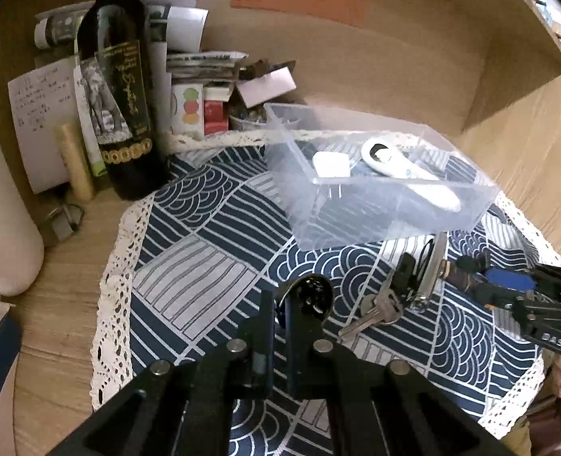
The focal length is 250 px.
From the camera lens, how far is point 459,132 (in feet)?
1.44

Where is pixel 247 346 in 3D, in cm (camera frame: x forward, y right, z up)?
(7.5, -1.1, -3.9)

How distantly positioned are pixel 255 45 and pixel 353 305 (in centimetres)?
36.5

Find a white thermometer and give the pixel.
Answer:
[409, 173]

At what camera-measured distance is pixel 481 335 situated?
154mm

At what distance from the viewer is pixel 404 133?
32.5 cm

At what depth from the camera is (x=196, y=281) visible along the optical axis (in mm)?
168

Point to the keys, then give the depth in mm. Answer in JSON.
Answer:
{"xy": [377, 313], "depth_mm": 165}

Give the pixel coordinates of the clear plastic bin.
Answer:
[477,211]

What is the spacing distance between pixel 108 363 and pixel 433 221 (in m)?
0.31

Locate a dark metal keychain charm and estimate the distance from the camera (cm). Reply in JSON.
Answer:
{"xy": [313, 299], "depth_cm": 12.3}

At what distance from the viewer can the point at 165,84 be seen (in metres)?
0.21

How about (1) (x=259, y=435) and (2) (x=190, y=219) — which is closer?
(1) (x=259, y=435)

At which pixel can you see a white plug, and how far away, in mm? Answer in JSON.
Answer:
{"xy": [331, 165], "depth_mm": 237}

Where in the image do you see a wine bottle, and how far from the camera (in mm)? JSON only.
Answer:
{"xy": [120, 96], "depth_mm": 156}

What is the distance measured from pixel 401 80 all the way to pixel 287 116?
0.877 ft

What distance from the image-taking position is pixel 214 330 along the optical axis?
142 mm

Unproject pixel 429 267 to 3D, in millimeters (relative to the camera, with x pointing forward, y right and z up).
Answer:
(195, 137, -36)

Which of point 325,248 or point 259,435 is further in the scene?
point 325,248

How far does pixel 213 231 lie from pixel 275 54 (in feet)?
0.95

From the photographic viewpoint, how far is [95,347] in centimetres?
12.0

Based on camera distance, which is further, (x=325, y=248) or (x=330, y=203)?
(x=325, y=248)

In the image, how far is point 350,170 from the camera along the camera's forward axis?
0.31 metres
